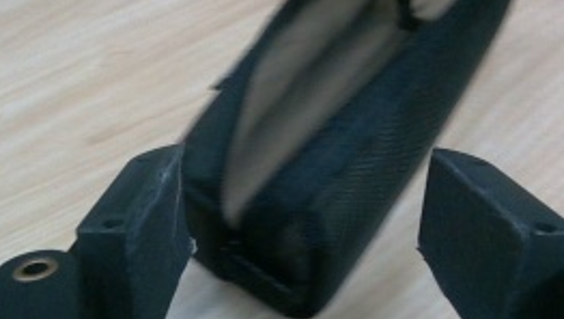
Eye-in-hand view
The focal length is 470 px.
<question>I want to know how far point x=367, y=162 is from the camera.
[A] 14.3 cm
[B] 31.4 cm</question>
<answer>[A]</answer>
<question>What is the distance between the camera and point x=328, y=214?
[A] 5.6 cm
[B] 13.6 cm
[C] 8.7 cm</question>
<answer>[B]</answer>
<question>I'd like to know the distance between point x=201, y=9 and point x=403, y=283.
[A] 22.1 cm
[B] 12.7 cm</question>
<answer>[A]</answer>
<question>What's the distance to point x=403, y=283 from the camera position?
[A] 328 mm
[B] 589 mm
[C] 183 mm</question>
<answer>[C]</answer>
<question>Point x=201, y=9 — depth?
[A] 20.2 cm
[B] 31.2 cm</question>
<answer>[B]</answer>
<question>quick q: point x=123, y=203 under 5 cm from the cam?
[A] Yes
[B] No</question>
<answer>[B]</answer>
